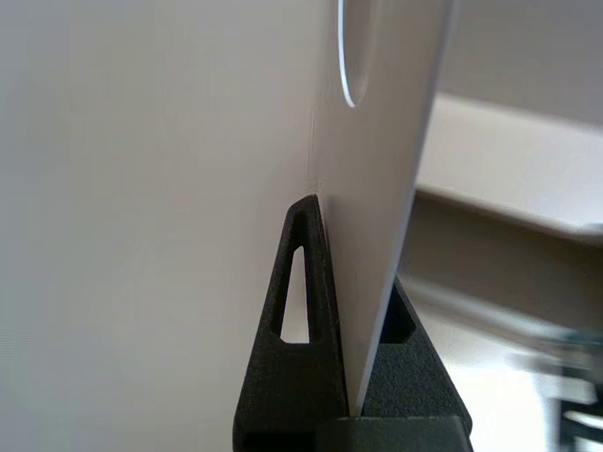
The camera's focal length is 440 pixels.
the spot at (55,71) observed depth (m):
0.256
the spot at (480,28) z distance from camera (m):
1.108
proximity winner the spot at (479,274) vs the spot at (567,25):
spot at (567,25)
3D distance between the spot at (465,66) and the spot at (53,252) (m):
1.163
farther target (the spot at (465,66), the spot at (53,252)):
spot at (465,66)
camera-to-spot at (475,323) distance (m):
1.124
